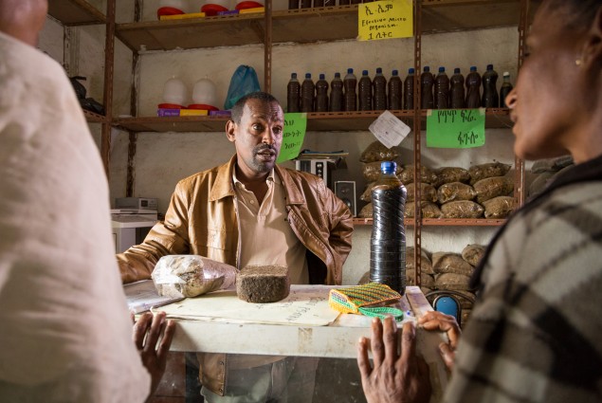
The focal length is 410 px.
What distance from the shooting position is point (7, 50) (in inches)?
13.5

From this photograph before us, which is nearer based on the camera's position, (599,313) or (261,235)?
(599,313)

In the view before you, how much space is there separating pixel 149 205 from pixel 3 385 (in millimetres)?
2324

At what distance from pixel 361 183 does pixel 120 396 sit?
2.23 m

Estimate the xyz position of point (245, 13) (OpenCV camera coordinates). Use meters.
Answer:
(-0.31, -1.03, 2.27)

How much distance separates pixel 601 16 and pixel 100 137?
8.96ft

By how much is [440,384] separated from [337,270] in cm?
91

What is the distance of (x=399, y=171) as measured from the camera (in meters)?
2.31

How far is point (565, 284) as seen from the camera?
1.03 feet

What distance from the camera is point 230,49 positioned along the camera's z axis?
107 inches

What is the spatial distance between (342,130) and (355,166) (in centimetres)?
24

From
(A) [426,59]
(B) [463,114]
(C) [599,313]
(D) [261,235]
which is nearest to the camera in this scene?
(C) [599,313]

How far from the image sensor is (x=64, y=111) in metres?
0.37

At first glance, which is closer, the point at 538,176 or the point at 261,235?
the point at 261,235

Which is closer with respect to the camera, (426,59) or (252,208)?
(252,208)

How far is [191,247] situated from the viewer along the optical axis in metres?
1.50

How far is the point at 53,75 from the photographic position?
0.36 m

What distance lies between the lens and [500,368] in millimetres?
338

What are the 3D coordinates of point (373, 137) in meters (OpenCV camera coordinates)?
(0.45, -0.40, 2.58)

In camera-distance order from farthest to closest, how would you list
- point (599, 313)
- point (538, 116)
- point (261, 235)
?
1. point (261, 235)
2. point (538, 116)
3. point (599, 313)

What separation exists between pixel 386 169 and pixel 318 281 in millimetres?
705

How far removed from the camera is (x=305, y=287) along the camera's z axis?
1012mm

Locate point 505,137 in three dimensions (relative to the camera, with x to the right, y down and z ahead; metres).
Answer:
(1.22, -0.38, 2.46)
